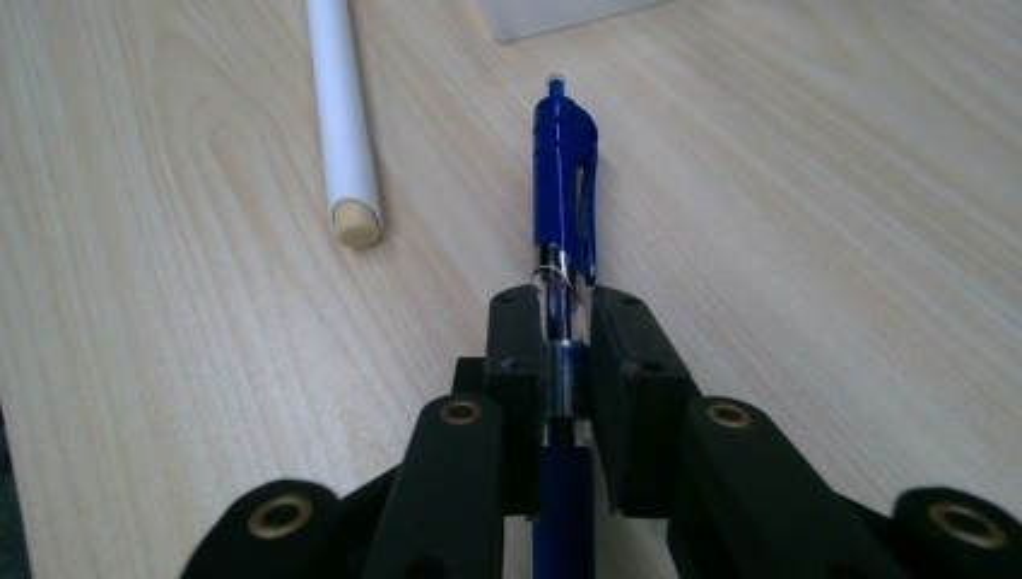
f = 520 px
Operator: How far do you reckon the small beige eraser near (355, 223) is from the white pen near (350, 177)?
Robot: 1.3 cm
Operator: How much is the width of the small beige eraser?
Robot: 1.0 cm
